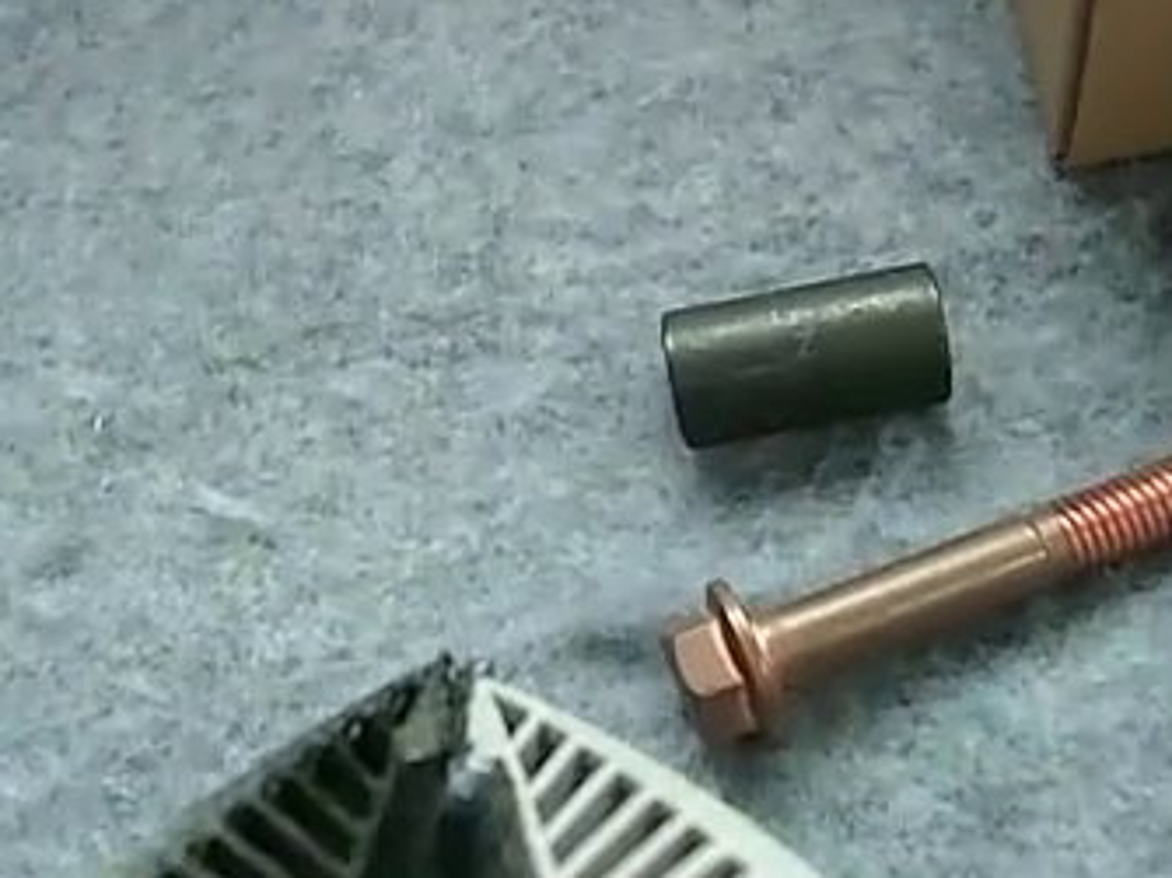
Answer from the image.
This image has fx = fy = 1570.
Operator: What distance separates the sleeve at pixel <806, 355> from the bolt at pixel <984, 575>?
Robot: Approx. 34 mm.
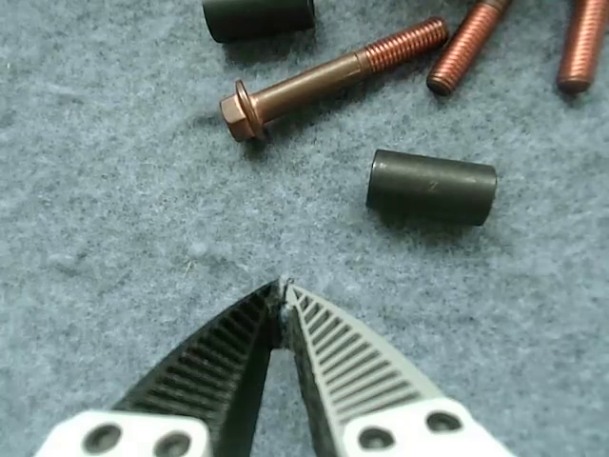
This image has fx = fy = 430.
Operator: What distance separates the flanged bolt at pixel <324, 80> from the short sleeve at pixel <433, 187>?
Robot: Approx. 48 mm.
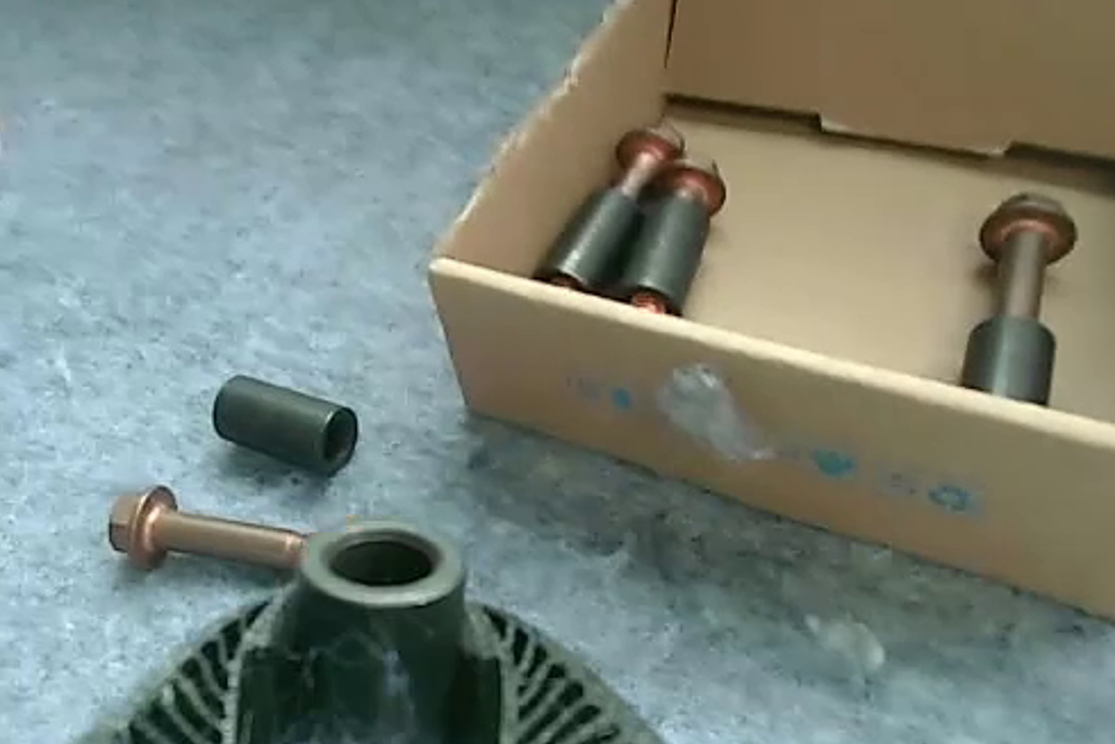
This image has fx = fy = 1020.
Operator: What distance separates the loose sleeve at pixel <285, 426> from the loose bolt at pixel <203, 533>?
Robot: Approx. 33 mm.
